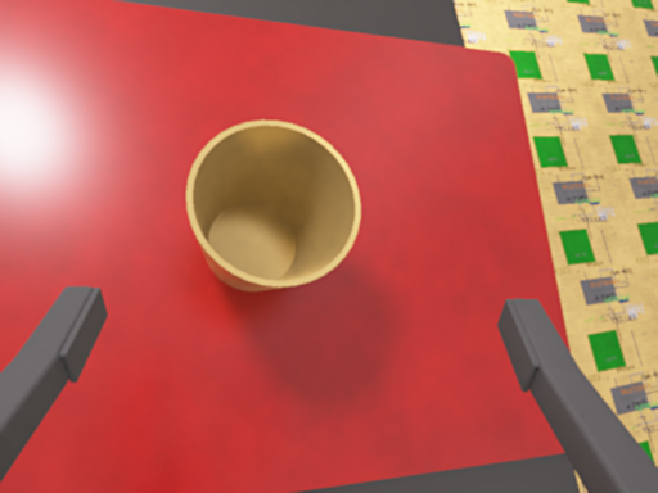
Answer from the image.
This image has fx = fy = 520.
Prompt: What's the spatial distance between the spot at pixel (253, 85) and the cup located at (271, 206)?
Response: 9.6 centimetres.

Prompt: Depth estimate for the cup located at (271, 206), please.
Response: 35.6 centimetres.

Prompt: Range to the spot at pixel (212, 304)?
Response: 33.1 centimetres.

Prompt: Estimate depth: the spot at pixel (203, 372).
Response: 31.9 centimetres.

